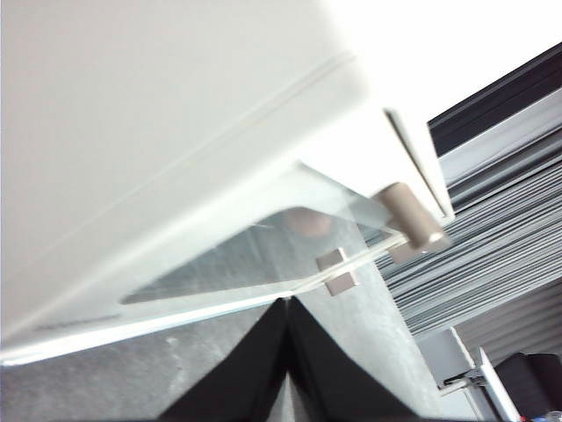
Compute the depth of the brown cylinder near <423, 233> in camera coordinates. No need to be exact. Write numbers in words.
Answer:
Fifteen centimetres.
